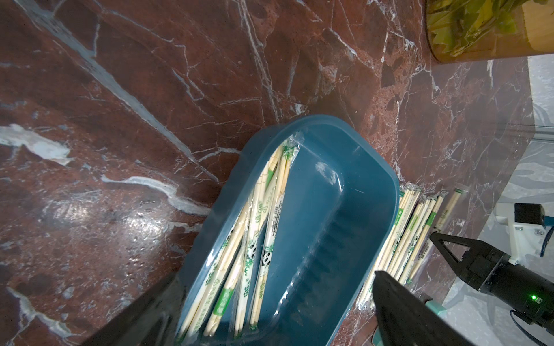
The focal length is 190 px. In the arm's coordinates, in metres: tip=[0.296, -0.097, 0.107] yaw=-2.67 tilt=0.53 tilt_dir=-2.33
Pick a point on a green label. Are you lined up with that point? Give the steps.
Green label: at (220, 308)
Where the gripper would land: (225, 203)
Gap right in the image: about -0.016 m
Gap up in the image: about -0.096 m
Image right, in the arm's axes = (cos(yaw), sin(yaw)) = (cos(-2.67), sin(-2.67)) = (-0.891, -0.454)
Image up, in the arm's axes = (-sin(yaw), cos(yaw)) = (0.454, -0.891)
Move = gap right * image right + gap up * image up = -0.016 * (-0.891, -0.454) + (-0.096) * (0.454, -0.891) = (-0.029, 0.093) m
Target = tip + move = (0.296, -0.097) + (-0.029, 0.093) = (0.267, -0.004) m
Length of the move = sqrt((-0.029)^2 + 0.093^2) = 0.097 m
Lined up (within 0.02 m)? 0.097 >= 0.02, so no
